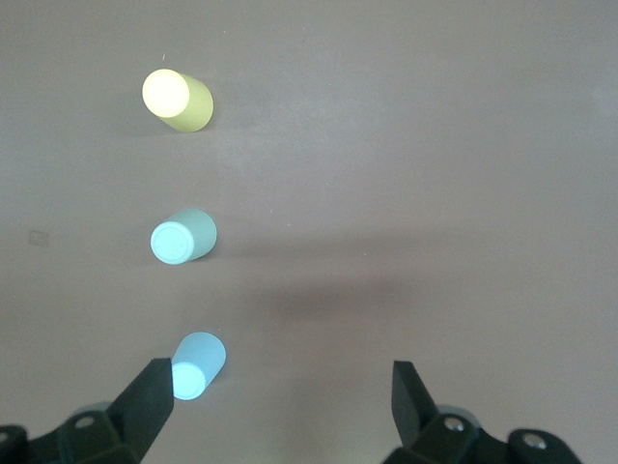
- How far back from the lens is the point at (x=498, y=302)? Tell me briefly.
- Approximately 0.58 m.
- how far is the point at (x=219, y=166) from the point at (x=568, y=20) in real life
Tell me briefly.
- ~0.53 m
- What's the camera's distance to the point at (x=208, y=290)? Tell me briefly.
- Looks like 0.57 m.
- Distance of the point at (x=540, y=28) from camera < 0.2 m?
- No
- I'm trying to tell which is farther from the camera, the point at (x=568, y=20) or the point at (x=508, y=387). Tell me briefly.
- It would be the point at (x=508, y=387).
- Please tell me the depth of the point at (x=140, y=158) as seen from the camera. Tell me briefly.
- Around 0.54 m.
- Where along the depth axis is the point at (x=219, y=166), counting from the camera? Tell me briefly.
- It's about 0.54 m away.
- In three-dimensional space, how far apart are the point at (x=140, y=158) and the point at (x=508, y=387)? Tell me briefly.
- Looks like 0.68 m.
